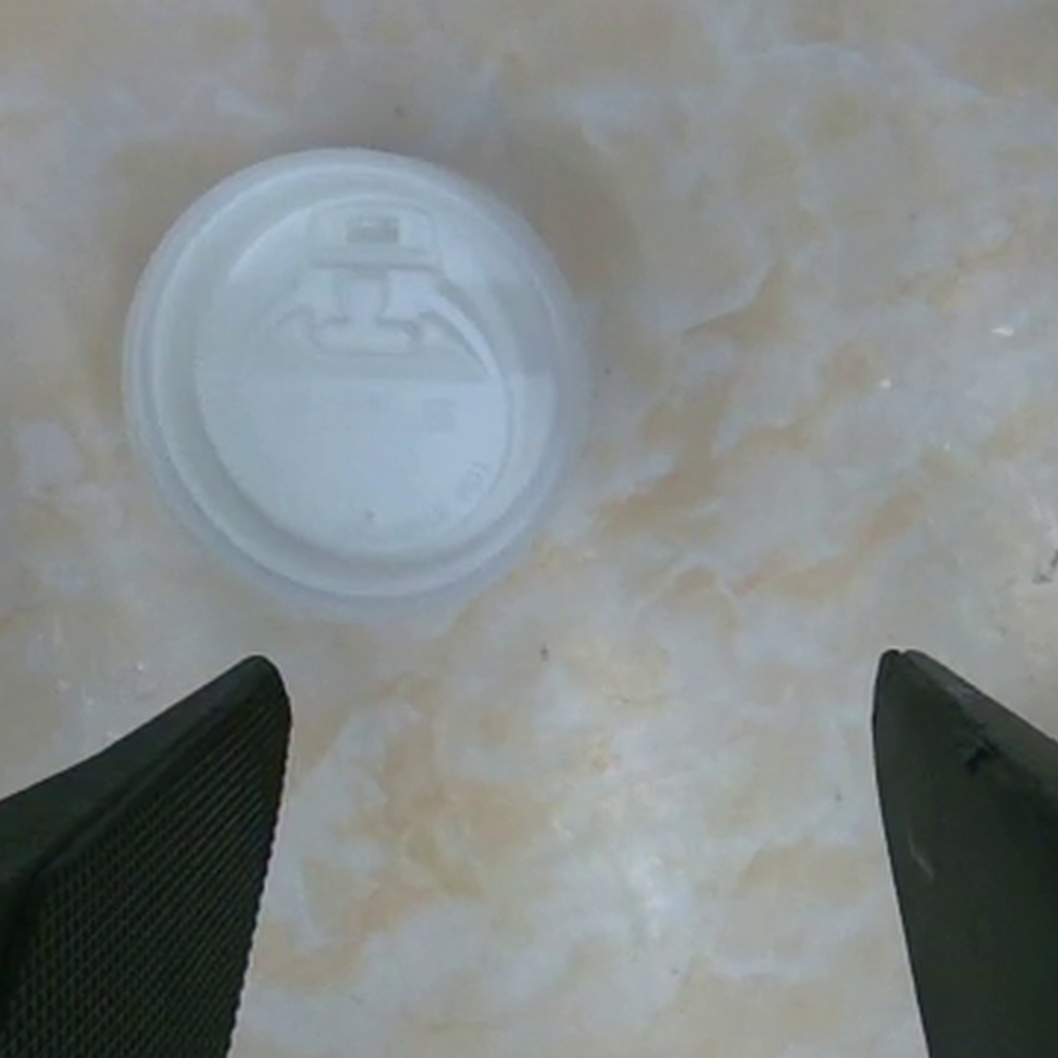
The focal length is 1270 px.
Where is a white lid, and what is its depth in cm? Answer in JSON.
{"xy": [354, 345], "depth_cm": 26.0}
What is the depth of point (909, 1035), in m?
0.309
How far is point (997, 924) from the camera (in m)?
0.106
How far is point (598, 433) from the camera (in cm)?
28.8
